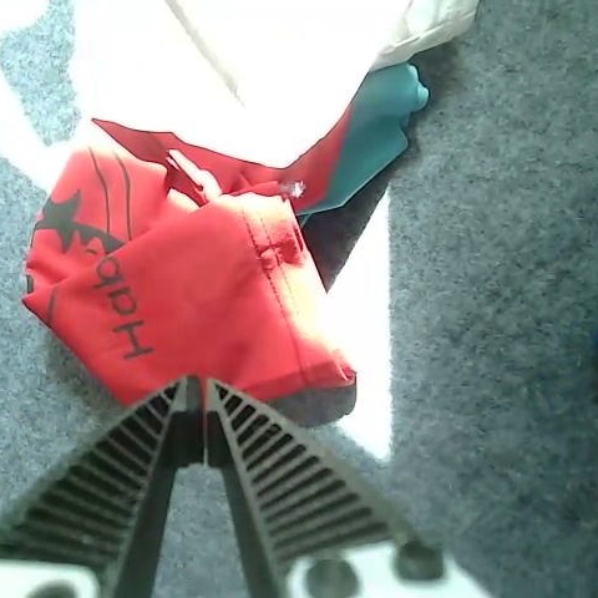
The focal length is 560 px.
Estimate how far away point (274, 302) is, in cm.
24.8
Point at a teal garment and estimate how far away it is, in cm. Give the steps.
Location: (391, 92)
Edges: (341, 205), (408, 64)
Apparent span = √((408 - 341)² + (205 - 64)²) = 156 px
True span ≈ 7.1 cm
Depth = focal length · true span / apparent span = 560 · 7.1 / 156 = 25.5 cm
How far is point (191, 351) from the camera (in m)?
0.255
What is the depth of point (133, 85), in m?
0.241
